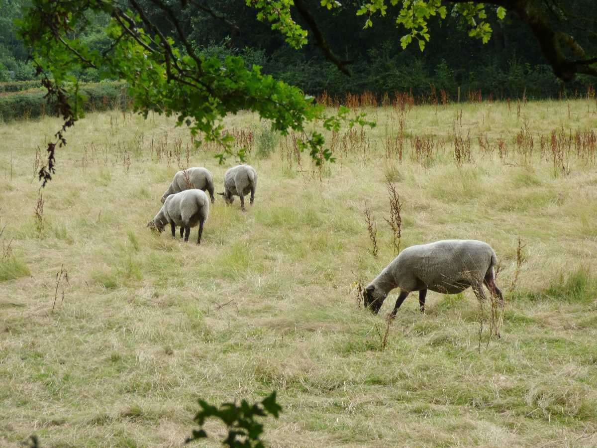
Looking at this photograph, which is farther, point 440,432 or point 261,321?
point 261,321

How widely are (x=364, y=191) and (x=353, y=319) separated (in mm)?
11470

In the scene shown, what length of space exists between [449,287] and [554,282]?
1.89 m

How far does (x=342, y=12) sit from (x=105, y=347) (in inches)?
1925

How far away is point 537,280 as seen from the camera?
13.3 meters

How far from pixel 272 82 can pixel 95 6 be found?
3.31 ft

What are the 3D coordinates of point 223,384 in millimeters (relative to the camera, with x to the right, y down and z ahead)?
(-600, 1277, 9609)

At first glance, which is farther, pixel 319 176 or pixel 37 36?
pixel 319 176

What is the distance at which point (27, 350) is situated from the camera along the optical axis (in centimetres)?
1112

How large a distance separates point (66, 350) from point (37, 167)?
819 inches

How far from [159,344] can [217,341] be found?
1.87ft

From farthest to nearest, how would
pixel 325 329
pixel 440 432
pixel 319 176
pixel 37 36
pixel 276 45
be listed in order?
pixel 276 45 → pixel 319 176 → pixel 325 329 → pixel 440 432 → pixel 37 36

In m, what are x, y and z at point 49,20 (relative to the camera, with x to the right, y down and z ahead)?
(-1.23, -1.01, 5.96)

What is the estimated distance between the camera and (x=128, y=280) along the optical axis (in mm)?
14953

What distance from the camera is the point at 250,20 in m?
62.9

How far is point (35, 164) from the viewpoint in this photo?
32875 millimetres

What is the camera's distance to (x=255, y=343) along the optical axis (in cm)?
1120

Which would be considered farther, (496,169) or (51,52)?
(496,169)

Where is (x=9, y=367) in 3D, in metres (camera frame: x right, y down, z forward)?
(-2.47, 1.22, 10.32)

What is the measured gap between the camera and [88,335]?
11.7 m

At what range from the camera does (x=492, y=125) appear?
35906 mm

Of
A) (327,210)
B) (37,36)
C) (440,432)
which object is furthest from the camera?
(327,210)

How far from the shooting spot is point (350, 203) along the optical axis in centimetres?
2181
